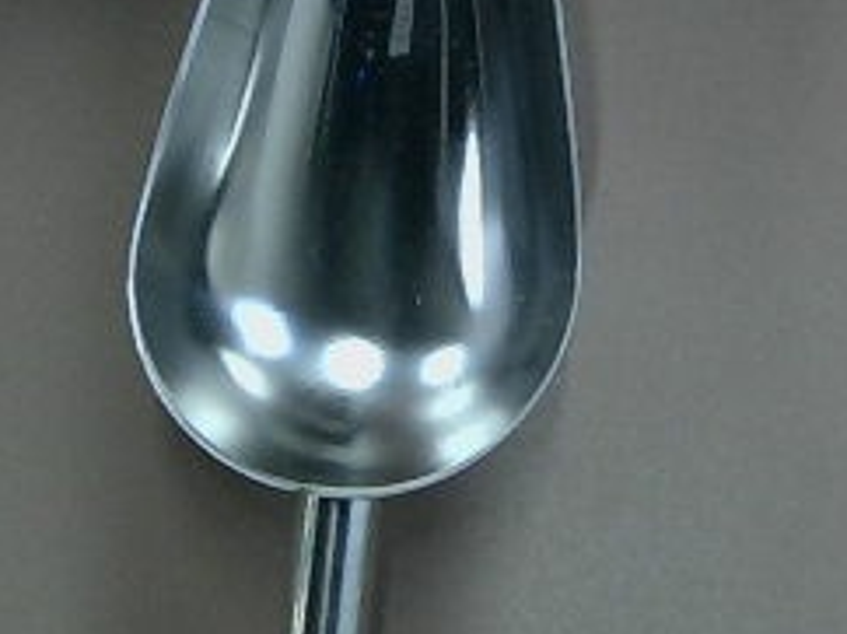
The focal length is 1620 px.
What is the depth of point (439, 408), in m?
0.351
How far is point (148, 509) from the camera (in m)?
0.395
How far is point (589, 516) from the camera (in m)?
0.391
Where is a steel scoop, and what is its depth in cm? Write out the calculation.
Pixel: (355, 211)
Edges: (133, 341), (509, 435)
Size in pixels = √((509 − 133)² + (435 − 341)²) = 388 px
Actual size ≈ 8.4 cm
Distance = focal length × actual size / size in pixels = 1620 × 8.4 / 388 = 35.1 cm
